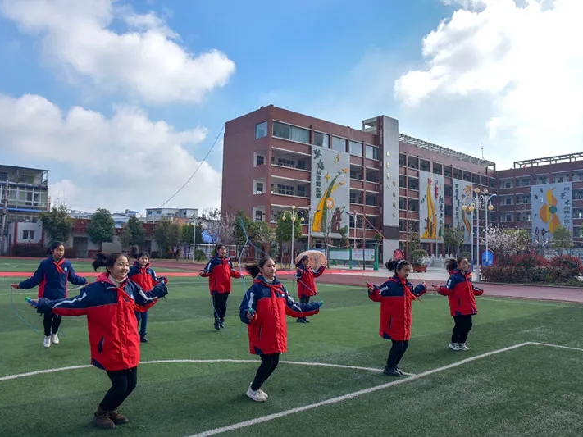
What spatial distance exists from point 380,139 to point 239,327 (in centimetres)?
5565

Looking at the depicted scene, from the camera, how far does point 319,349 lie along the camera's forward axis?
8.23 metres

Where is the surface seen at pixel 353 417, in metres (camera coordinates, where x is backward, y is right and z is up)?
(-4.87, 0.67, -2.16)

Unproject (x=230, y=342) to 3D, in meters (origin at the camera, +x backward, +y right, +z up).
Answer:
(-8.63, -1.17, -2.39)

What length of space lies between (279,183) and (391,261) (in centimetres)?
4675

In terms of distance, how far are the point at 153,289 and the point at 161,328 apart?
5277 millimetres

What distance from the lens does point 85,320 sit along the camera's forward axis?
1034 centimetres

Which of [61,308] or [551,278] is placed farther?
[551,278]

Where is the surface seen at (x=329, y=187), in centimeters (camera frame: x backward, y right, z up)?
(-5541, 464, 385)

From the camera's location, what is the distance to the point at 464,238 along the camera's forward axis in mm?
71453

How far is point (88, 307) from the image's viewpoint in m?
4.43

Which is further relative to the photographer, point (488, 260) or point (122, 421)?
point (488, 260)

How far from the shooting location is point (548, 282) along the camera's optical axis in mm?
25065

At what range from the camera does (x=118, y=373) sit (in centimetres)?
435

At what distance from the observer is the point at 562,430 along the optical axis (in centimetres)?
471

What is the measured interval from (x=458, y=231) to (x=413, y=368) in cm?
6420

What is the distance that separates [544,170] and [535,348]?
8151 cm

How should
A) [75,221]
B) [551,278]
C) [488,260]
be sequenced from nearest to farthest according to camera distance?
1. [551,278]
2. [488,260]
3. [75,221]

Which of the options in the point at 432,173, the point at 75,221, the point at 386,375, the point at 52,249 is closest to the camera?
the point at 386,375

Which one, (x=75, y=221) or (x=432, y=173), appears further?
(x=432, y=173)

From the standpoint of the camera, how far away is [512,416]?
5.07 metres

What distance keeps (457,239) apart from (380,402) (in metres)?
63.4

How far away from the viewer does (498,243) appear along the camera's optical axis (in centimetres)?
4822
